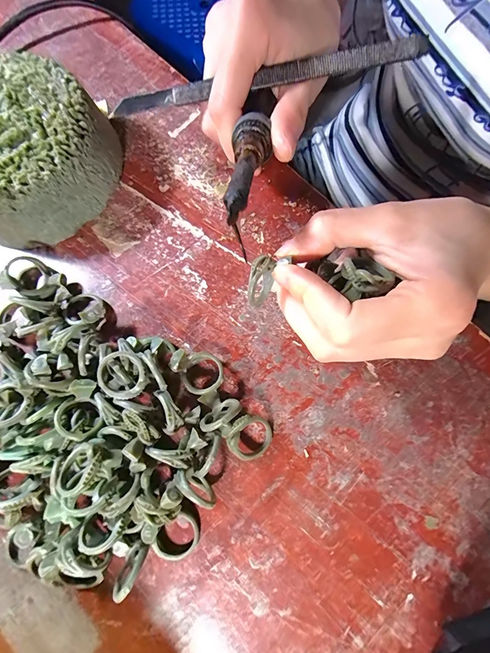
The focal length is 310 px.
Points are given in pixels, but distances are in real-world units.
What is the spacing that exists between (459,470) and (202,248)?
189 mm

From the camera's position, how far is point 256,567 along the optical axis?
0.509 ft

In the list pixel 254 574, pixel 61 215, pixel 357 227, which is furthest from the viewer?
pixel 61 215

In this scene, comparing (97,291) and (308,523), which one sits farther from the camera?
(97,291)

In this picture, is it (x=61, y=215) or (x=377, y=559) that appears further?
(x=61, y=215)

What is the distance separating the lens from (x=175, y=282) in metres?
0.192

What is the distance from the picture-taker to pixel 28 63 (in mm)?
180

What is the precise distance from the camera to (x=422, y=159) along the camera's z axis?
275 mm

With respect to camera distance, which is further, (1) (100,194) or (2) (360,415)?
(1) (100,194)

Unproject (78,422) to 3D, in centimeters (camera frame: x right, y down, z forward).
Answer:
(-8.5, 4.9, 15.9)

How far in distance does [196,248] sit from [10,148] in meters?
0.109

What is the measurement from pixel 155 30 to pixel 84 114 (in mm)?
692

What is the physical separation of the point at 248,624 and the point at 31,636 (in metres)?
0.106

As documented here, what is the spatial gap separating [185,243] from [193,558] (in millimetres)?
176

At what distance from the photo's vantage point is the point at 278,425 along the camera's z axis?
0.171 m

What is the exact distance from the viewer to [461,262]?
12.0 centimetres

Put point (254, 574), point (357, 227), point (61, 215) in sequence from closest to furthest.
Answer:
point (357, 227) → point (254, 574) → point (61, 215)

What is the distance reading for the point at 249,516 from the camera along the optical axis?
6.32 inches

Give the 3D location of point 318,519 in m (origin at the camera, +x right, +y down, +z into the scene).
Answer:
(0.038, 0.099, 0.159)

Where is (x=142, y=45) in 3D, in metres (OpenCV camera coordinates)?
(-0.078, -0.214, 0.236)

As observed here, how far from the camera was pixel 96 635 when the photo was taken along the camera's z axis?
5.92 inches

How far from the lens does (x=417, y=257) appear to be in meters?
0.126

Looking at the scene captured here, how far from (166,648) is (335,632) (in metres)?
0.081
